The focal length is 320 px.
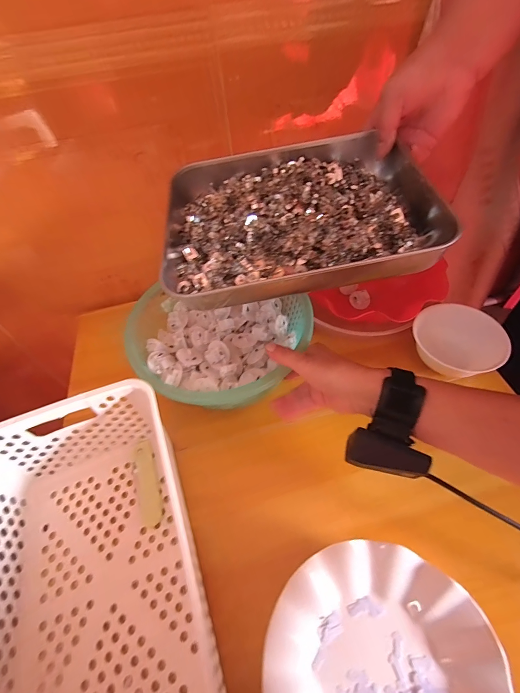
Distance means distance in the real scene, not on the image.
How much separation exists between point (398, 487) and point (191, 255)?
0.34m

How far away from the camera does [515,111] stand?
0.44 metres

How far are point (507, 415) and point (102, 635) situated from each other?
0.41 meters

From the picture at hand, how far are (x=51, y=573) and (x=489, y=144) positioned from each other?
79.3 centimetres

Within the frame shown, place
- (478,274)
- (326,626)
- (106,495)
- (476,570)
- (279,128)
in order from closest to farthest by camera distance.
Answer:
(326,626)
(476,570)
(106,495)
(279,128)
(478,274)

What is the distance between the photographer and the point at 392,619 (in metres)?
0.28

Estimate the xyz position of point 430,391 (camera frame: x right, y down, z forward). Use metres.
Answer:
(0.150, 0.040, 0.286)

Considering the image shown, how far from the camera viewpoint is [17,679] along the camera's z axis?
289mm

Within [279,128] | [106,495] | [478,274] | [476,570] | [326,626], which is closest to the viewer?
[326,626]

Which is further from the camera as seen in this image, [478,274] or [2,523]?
[478,274]

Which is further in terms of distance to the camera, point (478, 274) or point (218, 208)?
point (478, 274)

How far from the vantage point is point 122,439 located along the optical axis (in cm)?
40.2

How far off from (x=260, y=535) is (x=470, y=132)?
0.57 m

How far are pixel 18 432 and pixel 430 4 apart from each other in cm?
64.1

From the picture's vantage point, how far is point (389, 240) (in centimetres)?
29.7

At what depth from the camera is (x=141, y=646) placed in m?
0.30

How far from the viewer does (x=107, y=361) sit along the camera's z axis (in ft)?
1.78

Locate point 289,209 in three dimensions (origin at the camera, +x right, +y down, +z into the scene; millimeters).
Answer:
(30, -139, 331)

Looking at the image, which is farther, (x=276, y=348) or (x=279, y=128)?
(x=279, y=128)

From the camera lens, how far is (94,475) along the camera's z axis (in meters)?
0.40

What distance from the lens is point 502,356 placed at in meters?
0.41

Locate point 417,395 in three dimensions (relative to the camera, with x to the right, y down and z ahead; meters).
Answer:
(0.139, 0.043, 0.285)

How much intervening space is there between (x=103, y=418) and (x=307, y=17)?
55.0cm
